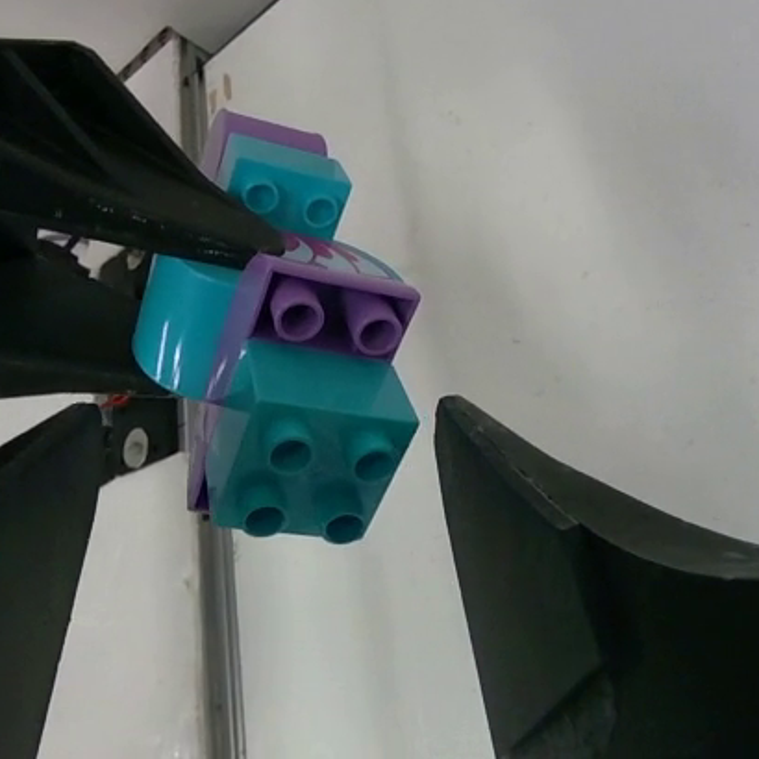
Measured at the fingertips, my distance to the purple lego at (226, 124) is 9.9 centimetres.
